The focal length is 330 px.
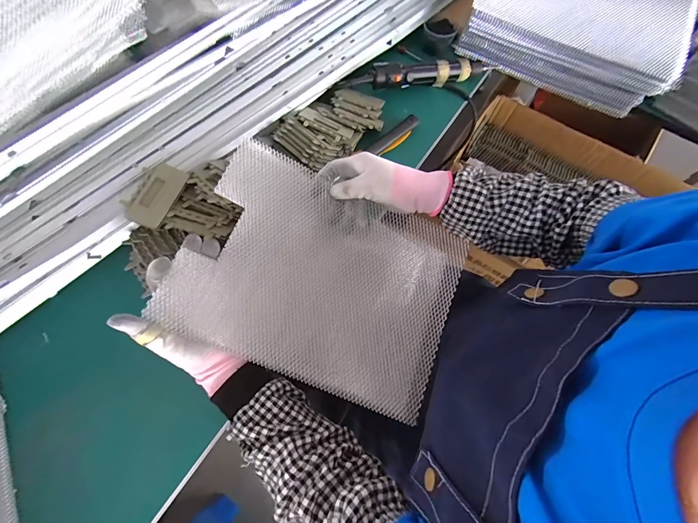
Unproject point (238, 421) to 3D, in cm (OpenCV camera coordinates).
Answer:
(-12.1, 17.5, 35.5)

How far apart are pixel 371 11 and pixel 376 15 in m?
0.012

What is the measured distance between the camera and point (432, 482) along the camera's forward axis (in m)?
0.254

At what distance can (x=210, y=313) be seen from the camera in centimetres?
37.7

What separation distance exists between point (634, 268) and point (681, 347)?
78 millimetres

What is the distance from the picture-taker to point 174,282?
36.6cm

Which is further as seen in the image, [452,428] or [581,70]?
[581,70]

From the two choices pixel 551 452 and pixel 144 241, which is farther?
pixel 144 241

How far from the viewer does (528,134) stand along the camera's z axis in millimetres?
807

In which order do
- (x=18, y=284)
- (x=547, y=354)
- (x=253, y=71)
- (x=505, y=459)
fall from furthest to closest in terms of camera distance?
(x=253, y=71) > (x=18, y=284) > (x=547, y=354) > (x=505, y=459)

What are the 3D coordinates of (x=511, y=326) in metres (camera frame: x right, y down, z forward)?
(0.141, 0.056, 0.283)

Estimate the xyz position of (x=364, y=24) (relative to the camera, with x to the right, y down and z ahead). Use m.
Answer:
(0.027, -0.404, 0.554)

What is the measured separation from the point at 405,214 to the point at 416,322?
14.6 cm

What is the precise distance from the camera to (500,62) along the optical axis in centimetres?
61.4

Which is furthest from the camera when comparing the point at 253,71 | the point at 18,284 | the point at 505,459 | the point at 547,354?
the point at 253,71

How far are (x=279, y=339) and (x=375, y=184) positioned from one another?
225 mm

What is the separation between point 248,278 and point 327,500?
25.2cm

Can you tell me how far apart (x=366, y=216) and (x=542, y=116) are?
0.590 meters

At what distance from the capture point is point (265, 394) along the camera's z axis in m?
0.367

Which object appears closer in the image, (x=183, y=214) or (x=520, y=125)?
(x=183, y=214)

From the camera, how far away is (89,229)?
16.22 inches

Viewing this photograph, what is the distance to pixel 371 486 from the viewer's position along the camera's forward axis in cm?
30.7

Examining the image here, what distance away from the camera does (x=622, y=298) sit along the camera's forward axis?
226 mm
